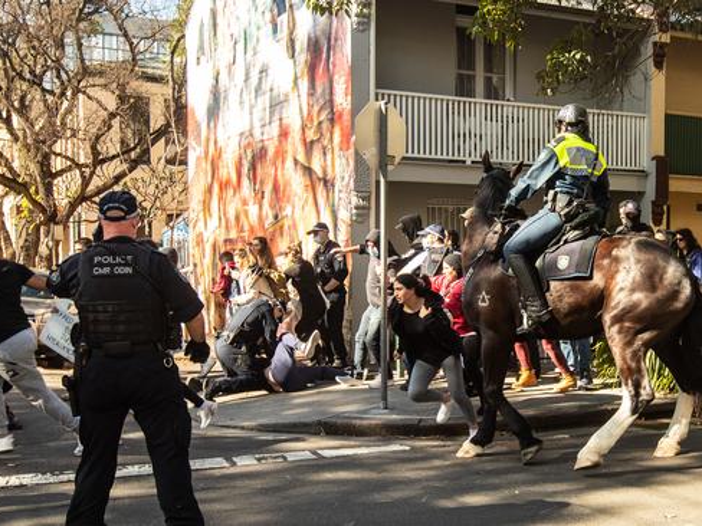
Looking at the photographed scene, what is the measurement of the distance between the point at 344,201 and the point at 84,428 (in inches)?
421

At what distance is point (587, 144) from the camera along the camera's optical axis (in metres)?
7.20

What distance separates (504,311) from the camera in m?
7.29

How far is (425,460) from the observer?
7.26 m

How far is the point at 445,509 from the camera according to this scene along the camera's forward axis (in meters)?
5.75

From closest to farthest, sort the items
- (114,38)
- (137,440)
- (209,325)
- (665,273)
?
(665,273) → (137,440) → (209,325) → (114,38)

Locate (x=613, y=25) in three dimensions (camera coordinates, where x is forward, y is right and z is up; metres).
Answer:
(13.08, 3.72, 3.38)

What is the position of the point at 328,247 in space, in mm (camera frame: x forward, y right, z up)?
(13012, -319, 215)

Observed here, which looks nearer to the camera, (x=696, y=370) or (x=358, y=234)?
(x=696, y=370)

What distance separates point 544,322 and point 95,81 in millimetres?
19784

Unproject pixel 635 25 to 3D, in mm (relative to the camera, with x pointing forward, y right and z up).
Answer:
(15179, 4667, 3915)

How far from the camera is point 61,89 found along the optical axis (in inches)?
880

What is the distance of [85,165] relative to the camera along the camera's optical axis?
2337 cm

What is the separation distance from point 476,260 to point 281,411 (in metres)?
2.96

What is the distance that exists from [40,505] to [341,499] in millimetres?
1974

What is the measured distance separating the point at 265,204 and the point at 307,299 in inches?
253

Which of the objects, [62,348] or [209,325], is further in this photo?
[209,325]

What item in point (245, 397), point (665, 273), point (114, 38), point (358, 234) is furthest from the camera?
point (114, 38)

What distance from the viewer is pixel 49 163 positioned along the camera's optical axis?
23244 millimetres

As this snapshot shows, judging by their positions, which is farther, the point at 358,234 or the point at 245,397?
the point at 358,234

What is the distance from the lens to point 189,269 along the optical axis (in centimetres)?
2219

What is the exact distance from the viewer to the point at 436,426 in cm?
843

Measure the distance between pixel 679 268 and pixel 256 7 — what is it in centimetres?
1350
